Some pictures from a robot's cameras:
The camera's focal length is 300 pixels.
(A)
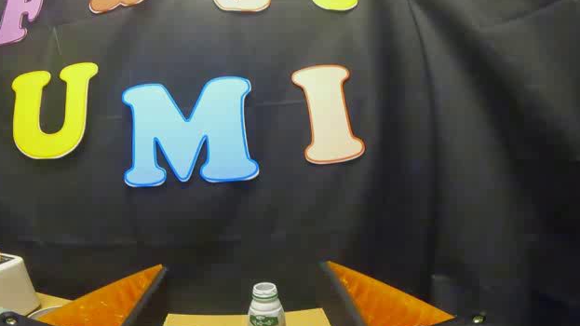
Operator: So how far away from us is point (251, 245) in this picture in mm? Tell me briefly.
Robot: It's about 737 mm away.
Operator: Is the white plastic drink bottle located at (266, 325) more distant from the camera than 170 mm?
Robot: Yep
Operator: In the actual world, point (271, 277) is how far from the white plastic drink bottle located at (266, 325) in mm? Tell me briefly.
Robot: It's about 353 mm.
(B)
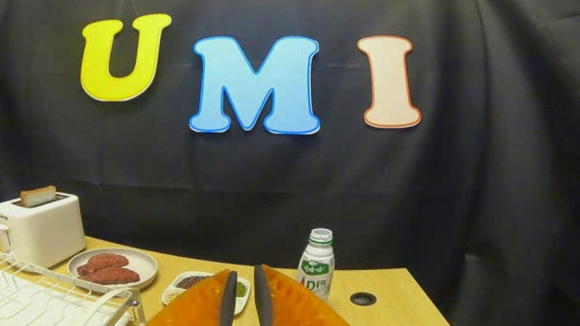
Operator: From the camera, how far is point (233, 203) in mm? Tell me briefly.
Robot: The camera is 788 mm from point (233, 203).
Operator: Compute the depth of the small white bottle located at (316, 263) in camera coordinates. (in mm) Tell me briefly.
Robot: Maybe 450 mm.
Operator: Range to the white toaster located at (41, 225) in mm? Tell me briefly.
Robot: 462 mm.
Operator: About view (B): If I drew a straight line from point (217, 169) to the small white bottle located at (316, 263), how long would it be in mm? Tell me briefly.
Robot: It comes to 430 mm.
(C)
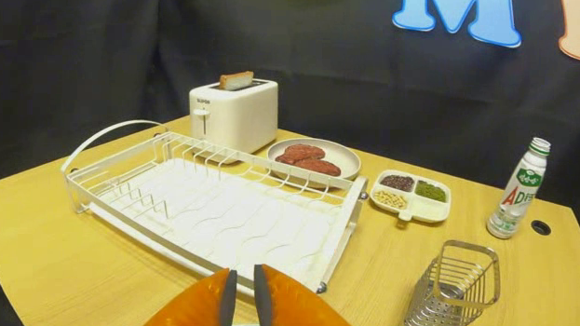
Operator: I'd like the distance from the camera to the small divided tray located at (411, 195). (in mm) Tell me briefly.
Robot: 534 mm or so.
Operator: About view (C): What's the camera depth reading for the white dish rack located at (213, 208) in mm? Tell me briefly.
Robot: It's 456 mm away.
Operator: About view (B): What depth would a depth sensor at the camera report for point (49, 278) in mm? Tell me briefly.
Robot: I'd say 431 mm.
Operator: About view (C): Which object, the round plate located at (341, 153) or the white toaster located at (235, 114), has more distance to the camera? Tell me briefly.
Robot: The round plate is more distant.
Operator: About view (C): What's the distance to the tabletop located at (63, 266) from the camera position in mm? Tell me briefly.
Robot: Looks like 295 mm.
